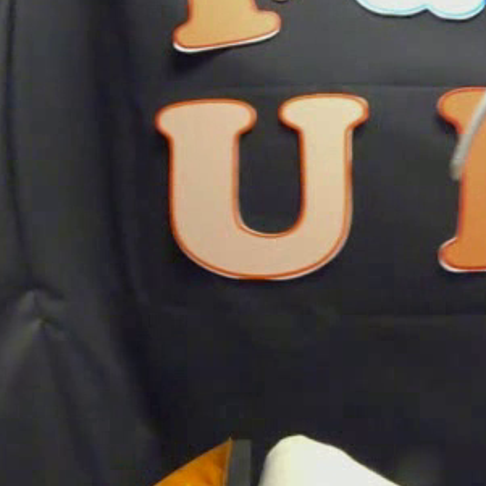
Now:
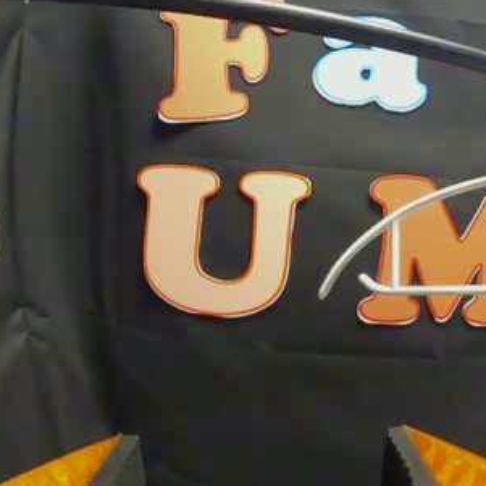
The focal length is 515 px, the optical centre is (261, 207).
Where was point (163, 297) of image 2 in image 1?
[200, 263]
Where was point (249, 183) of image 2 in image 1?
[292, 111]
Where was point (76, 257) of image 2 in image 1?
[93, 223]
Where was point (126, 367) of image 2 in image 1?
[164, 354]
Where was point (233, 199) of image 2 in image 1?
[274, 132]
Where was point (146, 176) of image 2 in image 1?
[166, 118]
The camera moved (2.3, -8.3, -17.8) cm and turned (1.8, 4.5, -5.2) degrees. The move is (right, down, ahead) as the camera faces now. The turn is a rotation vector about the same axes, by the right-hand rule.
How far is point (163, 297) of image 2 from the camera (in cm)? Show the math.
Match in image 1: (200, 263)
Lens distortion: too large to triangulate
Depth by eye ≈ 93.5 cm
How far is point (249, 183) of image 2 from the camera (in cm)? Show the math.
Match in image 1: (292, 111)
Lens distortion: too large to triangulate
Depth by eye ≈ 95.8 cm
